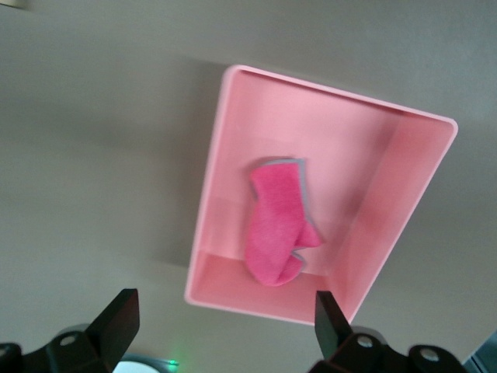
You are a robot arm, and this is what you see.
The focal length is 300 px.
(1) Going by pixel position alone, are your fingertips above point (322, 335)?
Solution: Yes.
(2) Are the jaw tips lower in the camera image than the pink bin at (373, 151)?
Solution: Yes.
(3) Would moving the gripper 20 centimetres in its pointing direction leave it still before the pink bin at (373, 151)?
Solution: Yes.
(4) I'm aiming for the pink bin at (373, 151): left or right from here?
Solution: Right.
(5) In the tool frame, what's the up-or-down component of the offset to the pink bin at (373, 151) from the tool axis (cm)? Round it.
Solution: Up by 8 centimetres.
